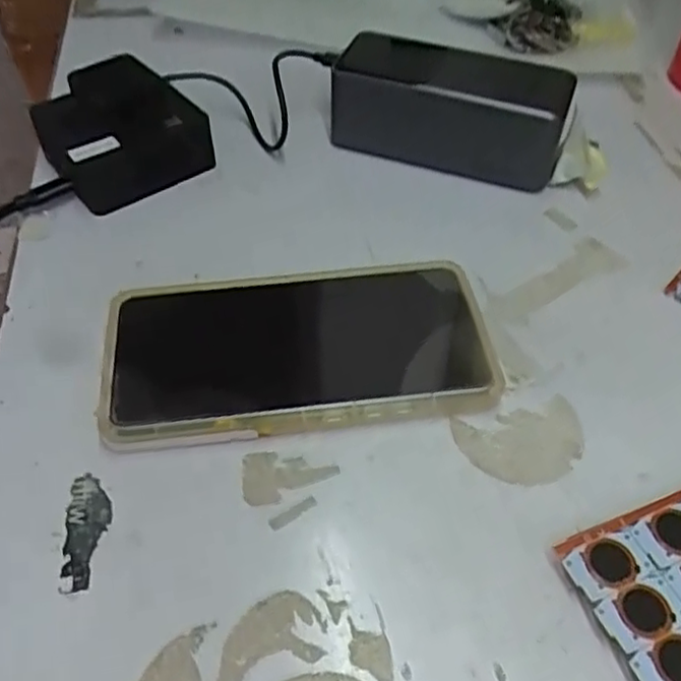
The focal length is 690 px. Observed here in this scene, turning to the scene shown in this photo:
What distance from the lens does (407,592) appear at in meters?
0.247

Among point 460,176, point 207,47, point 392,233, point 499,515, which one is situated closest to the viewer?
point 499,515

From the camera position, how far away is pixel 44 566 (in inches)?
9.75

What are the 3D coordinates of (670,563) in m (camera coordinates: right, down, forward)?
(0.118, 0.080, 0.247)

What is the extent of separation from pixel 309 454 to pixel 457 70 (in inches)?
9.94

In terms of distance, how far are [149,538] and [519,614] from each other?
13.6 centimetres

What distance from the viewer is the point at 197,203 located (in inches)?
16.51

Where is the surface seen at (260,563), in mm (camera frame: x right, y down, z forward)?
(-29, 81, 251)

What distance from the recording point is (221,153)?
420 mm

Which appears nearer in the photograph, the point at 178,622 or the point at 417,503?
the point at 178,622

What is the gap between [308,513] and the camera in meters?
0.265

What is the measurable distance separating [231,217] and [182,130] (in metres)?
0.063

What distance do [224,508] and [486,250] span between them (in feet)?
0.803

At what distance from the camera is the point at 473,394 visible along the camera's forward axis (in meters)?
0.290

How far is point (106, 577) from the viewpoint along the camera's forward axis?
0.814ft

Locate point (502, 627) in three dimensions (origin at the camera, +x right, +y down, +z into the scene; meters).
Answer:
(0.056, 0.100, 0.240)

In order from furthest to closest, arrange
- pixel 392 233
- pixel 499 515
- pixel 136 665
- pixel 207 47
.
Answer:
1. pixel 207 47
2. pixel 392 233
3. pixel 499 515
4. pixel 136 665

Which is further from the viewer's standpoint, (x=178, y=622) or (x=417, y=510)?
(x=417, y=510)

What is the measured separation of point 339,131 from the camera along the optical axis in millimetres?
428

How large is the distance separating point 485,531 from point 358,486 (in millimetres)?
51

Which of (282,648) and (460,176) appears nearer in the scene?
(282,648)

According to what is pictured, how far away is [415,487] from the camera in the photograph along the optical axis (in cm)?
27.1

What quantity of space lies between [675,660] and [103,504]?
208 millimetres
